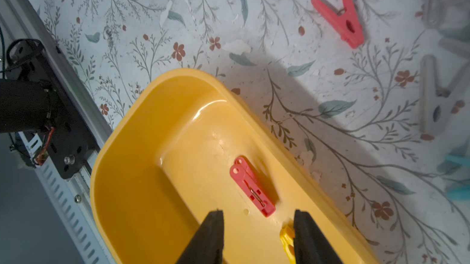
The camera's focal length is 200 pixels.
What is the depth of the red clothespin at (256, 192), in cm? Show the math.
True size ≈ 5.8 cm
Edges: (234, 161), (272, 213)
Size in the image = √((272 - 234)² + (213 - 161)²) = 64 px
Depth = focal length × true size / size in the image = 200 × 5.8 / 64 = 18.1 cm
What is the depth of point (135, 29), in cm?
25.0
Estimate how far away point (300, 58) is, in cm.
19.0
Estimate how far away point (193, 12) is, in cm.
22.5
